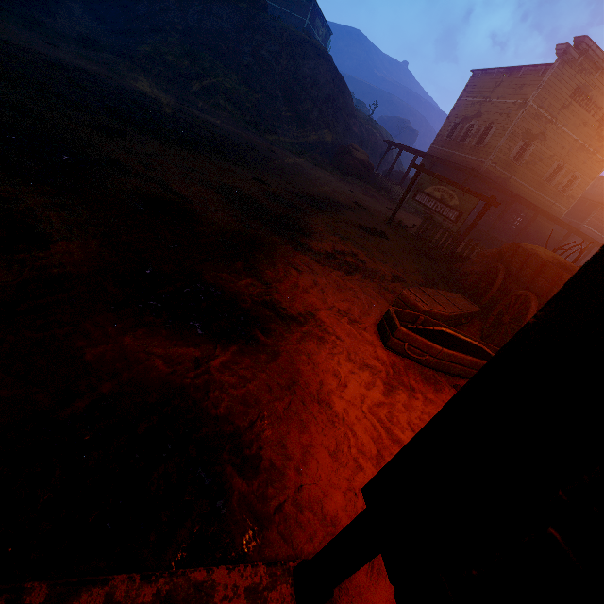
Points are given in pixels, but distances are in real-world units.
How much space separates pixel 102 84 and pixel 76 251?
39.4ft

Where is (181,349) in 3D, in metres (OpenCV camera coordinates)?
(-0.97, 0.38, 2.43)

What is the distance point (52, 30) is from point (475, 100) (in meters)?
29.8

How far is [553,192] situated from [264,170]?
26205 mm

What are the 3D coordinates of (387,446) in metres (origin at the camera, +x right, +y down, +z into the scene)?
(0.71, 1.21, 2.52)

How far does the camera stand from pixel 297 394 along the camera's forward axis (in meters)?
2.55

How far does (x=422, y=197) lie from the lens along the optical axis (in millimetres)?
10633

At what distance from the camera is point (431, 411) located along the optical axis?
10.2 ft

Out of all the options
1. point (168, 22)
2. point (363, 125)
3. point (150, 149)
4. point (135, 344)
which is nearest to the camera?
point (135, 344)

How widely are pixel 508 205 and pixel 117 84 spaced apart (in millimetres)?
22547

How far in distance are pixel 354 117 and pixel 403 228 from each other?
1002 inches

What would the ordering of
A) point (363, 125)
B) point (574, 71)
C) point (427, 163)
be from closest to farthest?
point (574, 71)
point (427, 163)
point (363, 125)

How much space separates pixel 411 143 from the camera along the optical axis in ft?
252

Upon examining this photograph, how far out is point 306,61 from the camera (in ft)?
89.7

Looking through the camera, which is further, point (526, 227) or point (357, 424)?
point (526, 227)

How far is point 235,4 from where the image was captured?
26.2 m

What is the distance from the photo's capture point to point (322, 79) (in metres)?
28.2

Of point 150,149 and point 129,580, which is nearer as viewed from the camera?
point 129,580

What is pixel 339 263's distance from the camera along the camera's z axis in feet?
18.8

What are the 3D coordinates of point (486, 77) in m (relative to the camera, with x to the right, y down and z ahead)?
(14.78, -17.95, 24.19)

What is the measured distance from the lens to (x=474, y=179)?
22.8 m

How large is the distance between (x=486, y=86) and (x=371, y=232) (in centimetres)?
2498
